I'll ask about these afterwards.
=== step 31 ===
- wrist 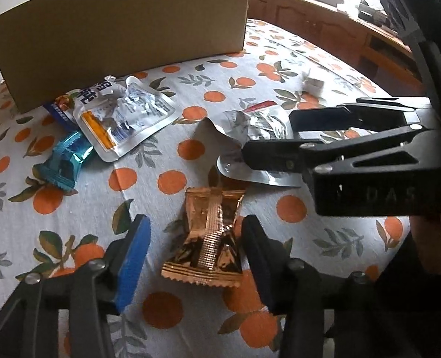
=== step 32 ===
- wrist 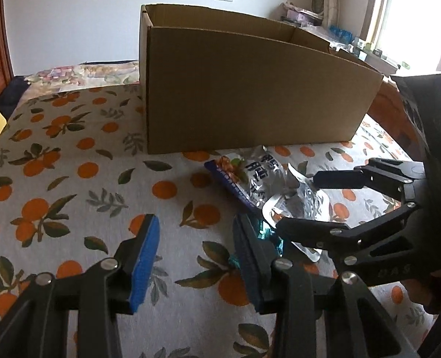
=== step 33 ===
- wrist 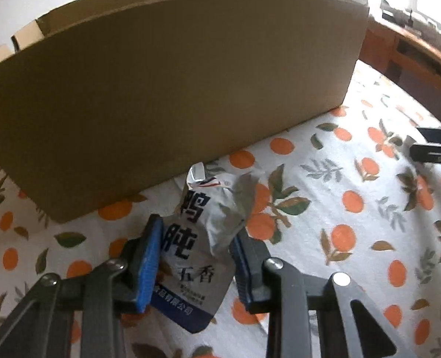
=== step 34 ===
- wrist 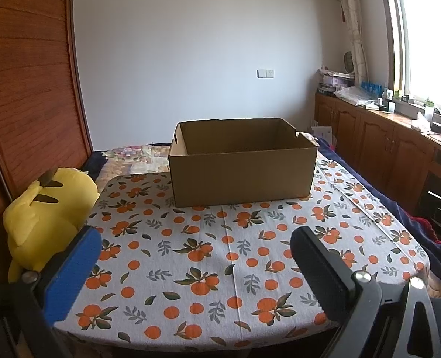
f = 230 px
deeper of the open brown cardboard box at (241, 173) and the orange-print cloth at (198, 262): open brown cardboard box
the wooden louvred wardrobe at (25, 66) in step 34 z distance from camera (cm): 54
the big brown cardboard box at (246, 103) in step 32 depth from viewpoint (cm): 20
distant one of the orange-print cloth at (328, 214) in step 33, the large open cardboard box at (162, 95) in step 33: orange-print cloth
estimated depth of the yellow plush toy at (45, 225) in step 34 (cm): 47
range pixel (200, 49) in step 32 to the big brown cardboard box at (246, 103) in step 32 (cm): 7
